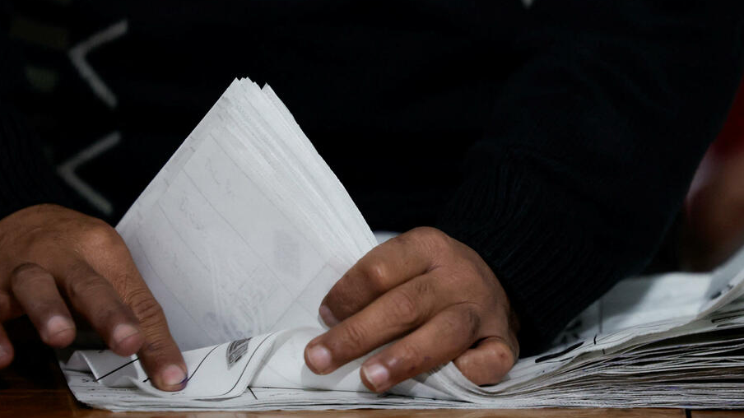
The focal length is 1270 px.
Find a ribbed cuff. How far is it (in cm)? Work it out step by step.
Location: (532, 246)
Edges: (479, 170), (579, 312)
Size in the image = sqrt((579 - 479)^2 + (312 - 170)^2) = 174 px
True size ≈ 8.8 cm
Depth = focal length * true size / size in the image = 1270 * 8.8 / 174 = 64.2 cm
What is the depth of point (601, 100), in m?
0.685
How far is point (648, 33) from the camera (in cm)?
71.6
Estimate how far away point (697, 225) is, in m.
0.857
